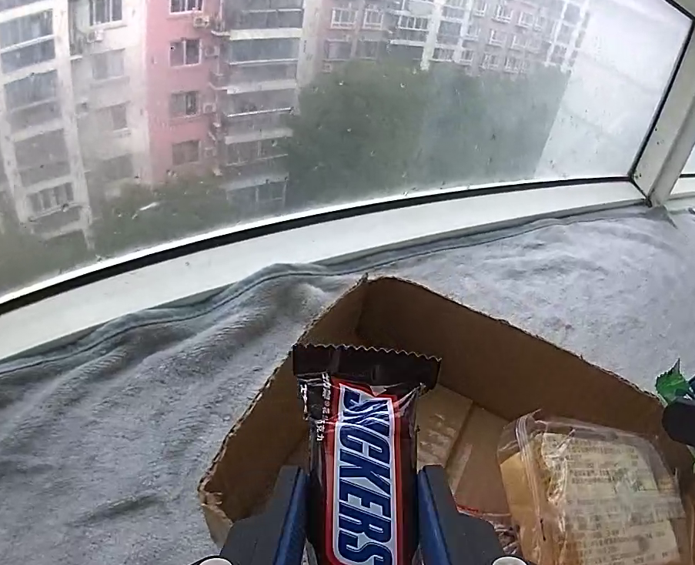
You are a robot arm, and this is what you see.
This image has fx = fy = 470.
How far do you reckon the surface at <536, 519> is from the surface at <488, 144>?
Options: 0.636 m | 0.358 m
0.358 m

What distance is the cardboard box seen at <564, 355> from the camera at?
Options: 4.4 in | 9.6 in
9.6 in

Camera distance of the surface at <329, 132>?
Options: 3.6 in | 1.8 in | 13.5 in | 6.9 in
13.5 in

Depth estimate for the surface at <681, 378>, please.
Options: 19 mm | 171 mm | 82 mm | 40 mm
171 mm

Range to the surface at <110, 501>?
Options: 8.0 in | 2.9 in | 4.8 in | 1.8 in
8.0 in

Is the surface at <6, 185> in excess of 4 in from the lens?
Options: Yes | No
Yes

